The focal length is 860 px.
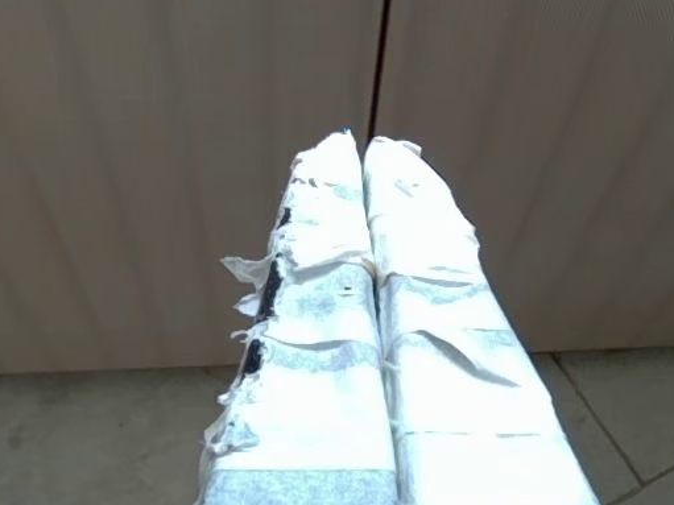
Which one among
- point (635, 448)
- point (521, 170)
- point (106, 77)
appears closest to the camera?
point (106, 77)

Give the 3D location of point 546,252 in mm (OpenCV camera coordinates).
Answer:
(139, 0, 583)

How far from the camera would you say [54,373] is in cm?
75.6

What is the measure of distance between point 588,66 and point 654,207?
15.7cm

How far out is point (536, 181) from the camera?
0.50 m

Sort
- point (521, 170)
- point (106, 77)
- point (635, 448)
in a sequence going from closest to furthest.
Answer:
point (106, 77) → point (521, 170) → point (635, 448)

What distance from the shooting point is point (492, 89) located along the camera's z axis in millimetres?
425

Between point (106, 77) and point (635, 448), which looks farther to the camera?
point (635, 448)

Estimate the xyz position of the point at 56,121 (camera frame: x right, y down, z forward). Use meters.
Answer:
(-0.141, -0.065, 0.420)

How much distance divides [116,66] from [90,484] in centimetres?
43.6

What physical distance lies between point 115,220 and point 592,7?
0.29m

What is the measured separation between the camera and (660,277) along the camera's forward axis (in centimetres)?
63.0

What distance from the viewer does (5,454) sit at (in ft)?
2.35

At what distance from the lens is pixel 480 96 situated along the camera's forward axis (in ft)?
1.41

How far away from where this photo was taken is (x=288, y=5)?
1.196ft

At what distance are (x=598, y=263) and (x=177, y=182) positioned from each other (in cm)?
30.0

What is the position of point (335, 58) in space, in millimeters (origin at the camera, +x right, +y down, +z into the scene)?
(-1, -90, 396)

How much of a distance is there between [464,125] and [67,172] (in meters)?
0.21

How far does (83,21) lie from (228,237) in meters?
0.20

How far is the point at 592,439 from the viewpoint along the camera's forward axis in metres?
0.75

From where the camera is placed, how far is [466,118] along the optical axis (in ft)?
1.46
